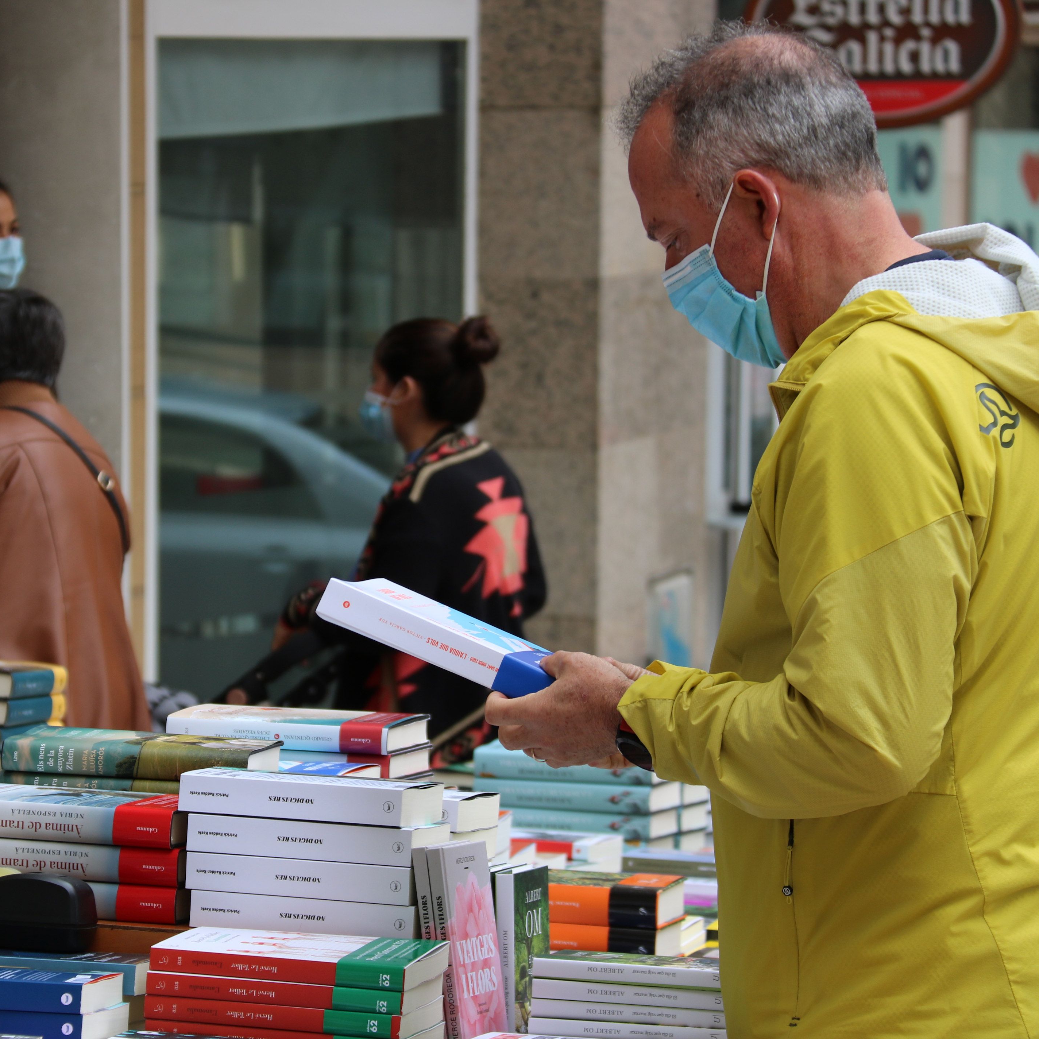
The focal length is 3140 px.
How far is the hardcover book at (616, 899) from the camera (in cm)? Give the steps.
Endpoints: (548, 897), (684, 902)
Physical size ≈ 23.6 cm
Apparent size = √((684 - 548)² + (902 - 897)²) = 136 px
Depth = focal length × physical size / apparent size = 3140 × 23.6 / 136 = 544.9 cm
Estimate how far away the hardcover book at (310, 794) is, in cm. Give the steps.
Endpoints: (179, 788), (443, 807)
Physical size ≈ 38.7 cm
Apparent size = √((443 - 179)² + (807 - 788)²) = 265 px
Depth = focal length × physical size / apparent size = 3140 × 38.7 / 265 = 458.6 cm
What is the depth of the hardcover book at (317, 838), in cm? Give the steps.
Endpoints: (187, 830), (447, 840)
Physical size ≈ 38.0 cm
Apparent size = √((447 - 187)² + (840 - 830)²) = 260 px
Depth = focal length × physical size / apparent size = 3140 × 38.0 / 260 = 458.9 cm
